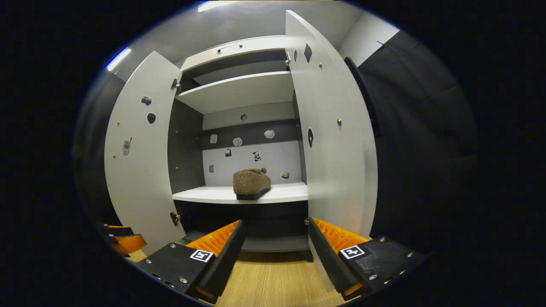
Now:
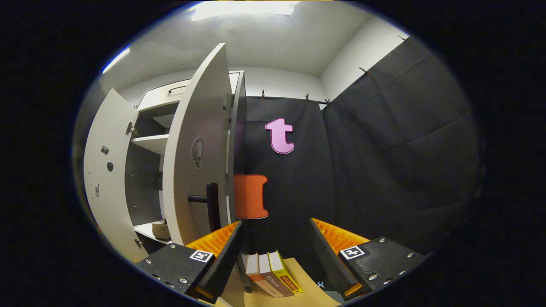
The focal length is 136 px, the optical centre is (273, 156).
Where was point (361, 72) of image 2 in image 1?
[380, 44]
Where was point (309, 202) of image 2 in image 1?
hidden
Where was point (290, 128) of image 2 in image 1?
hidden
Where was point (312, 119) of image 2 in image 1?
hidden
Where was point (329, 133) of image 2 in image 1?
[362, 93]
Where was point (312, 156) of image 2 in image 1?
hidden
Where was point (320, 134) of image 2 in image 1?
hidden
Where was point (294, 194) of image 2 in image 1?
hidden
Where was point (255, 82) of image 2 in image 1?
hidden
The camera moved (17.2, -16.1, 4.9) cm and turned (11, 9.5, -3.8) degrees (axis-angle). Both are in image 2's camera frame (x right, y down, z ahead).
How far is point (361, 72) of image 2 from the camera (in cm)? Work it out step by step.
In image 1: (380, 44)
Lens distortion: too large to triangulate
Depth ≈ 89.8 cm
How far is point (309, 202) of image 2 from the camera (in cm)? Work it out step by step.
In image 1: hidden, so can't triangulate
Depth ≈ 74.9 cm
